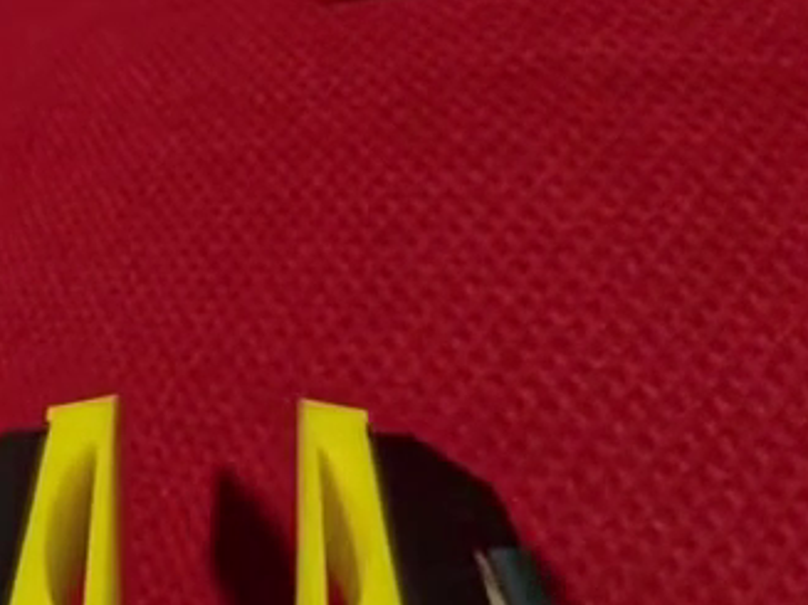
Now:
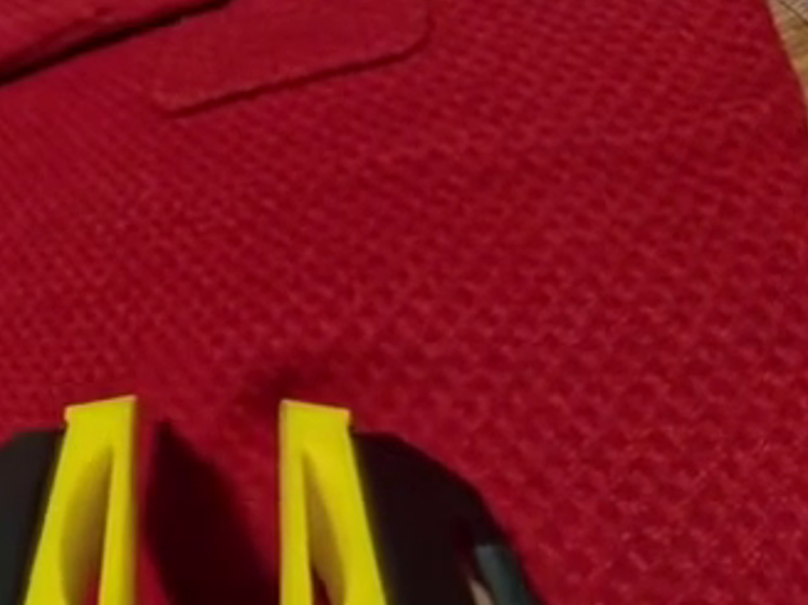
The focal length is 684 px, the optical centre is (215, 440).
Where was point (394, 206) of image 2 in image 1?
[533, 96]
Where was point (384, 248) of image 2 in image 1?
[523, 131]
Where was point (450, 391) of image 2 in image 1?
[577, 254]
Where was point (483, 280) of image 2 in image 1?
[606, 166]
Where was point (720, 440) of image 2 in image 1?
[793, 318]
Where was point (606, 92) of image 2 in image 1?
[722, 19]
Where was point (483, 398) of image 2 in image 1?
[601, 262]
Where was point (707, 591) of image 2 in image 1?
[773, 438]
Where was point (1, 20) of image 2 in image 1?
out of view
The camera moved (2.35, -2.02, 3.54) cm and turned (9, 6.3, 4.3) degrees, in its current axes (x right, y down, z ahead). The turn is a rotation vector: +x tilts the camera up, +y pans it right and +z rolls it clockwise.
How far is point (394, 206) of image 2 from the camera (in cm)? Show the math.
Same point in image 1: (533, 96)
Lens distortion: too large to triangulate
Depth by eye ≈ 19.7 cm
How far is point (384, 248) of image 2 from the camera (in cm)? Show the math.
Same point in image 1: (523, 131)
Lens distortion: too large to triangulate
Depth by eye ≈ 19.4 cm
